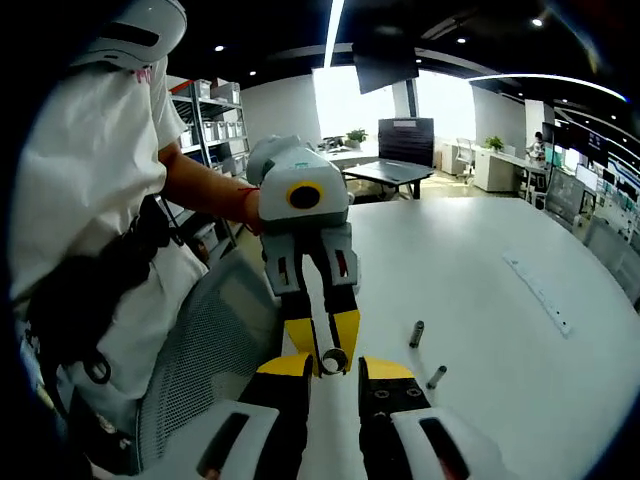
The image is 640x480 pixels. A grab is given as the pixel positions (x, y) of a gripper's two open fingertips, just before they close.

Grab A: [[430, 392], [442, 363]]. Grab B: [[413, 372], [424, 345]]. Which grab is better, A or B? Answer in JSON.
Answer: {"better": "A", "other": "misses"}

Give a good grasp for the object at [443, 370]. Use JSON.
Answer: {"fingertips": [[434, 391], [439, 364]]}

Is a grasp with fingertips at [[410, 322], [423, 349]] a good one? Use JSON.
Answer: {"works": true}

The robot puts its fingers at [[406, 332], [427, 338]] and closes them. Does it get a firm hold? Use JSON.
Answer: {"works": true}

